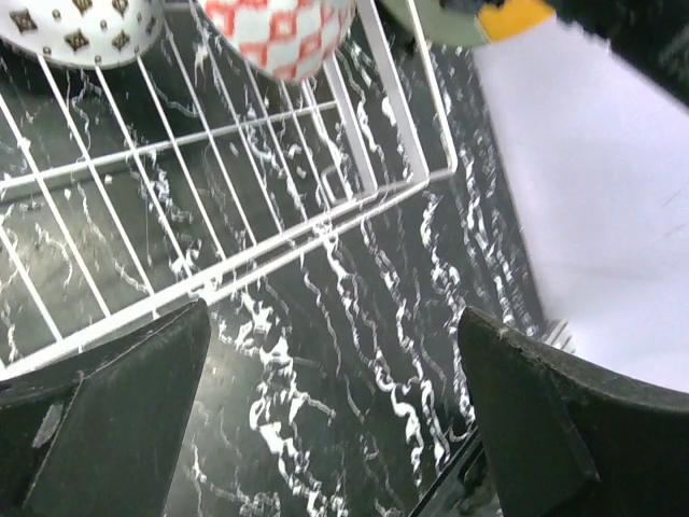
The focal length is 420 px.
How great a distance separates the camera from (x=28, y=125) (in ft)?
0.837

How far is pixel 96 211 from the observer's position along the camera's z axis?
0.276 metres

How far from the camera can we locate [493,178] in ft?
2.099

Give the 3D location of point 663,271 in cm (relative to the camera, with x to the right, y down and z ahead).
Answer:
(48.2, 1.6, 61.5)

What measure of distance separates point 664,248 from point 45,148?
73.9 centimetres

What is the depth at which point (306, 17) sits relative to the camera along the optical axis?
0.210m

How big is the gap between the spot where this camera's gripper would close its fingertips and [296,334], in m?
0.231

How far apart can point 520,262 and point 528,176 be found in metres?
0.141

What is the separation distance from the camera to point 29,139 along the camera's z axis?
0.836 feet

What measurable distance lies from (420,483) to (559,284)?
0.446m

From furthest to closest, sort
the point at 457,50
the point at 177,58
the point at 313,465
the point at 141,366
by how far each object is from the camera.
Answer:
1. the point at 457,50
2. the point at 313,465
3. the point at 177,58
4. the point at 141,366

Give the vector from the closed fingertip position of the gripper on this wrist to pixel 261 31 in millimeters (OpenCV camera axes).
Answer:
(-36, -134, 60)

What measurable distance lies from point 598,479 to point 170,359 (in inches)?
4.01

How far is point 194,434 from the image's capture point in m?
0.305

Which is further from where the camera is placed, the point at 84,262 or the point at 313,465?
the point at 313,465

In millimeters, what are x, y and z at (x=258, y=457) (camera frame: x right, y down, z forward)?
(-63, 157, 338)

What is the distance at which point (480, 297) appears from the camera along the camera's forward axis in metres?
0.582

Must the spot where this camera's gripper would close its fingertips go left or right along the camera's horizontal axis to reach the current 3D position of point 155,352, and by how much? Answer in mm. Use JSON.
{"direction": "left", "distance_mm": 44}

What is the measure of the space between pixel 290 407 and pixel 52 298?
0.655 feet

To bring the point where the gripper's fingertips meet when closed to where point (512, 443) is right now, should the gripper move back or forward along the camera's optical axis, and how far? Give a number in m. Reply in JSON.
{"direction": "back", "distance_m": 0.048}

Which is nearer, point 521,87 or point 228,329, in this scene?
point 228,329

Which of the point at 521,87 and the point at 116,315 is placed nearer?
the point at 116,315

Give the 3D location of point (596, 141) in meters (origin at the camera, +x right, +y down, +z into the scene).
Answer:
(0.376, -0.173, 0.604)

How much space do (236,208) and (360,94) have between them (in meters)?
0.208

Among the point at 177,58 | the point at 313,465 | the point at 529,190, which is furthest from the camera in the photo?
the point at 529,190

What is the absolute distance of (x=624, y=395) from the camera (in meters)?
0.072

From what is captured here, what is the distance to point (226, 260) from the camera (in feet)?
1.094
